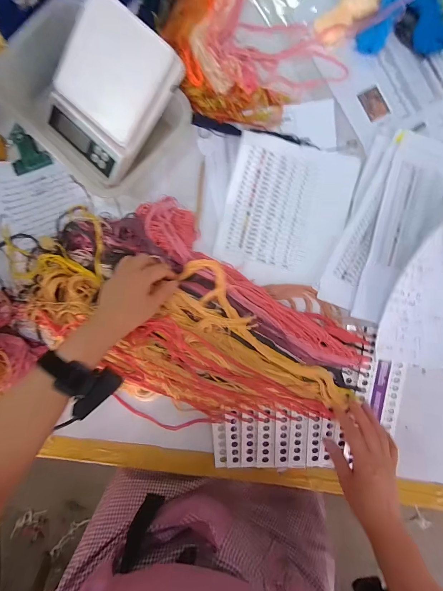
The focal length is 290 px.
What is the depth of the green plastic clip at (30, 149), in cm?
49.1
